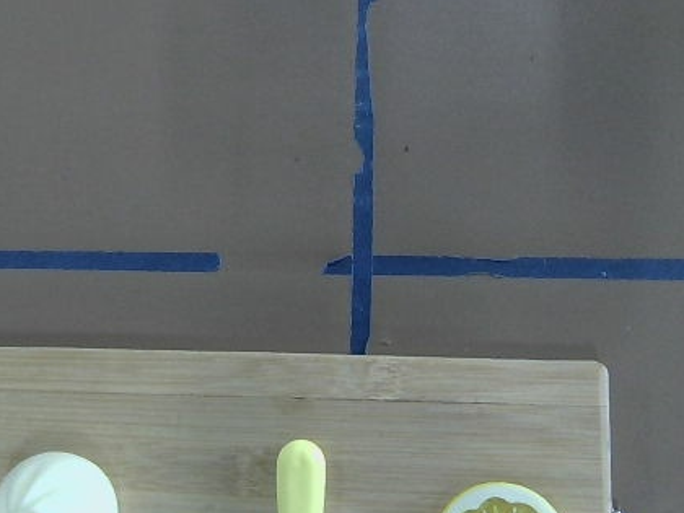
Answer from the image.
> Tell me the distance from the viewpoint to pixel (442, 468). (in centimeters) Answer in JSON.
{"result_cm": 34.6}
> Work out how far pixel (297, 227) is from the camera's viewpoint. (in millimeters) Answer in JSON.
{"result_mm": 376}
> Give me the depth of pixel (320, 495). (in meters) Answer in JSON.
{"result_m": 0.347}
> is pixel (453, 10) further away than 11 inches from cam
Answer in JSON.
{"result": true}
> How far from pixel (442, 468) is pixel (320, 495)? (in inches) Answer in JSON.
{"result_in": 2.2}
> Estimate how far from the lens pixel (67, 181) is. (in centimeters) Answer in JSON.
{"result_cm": 39.5}
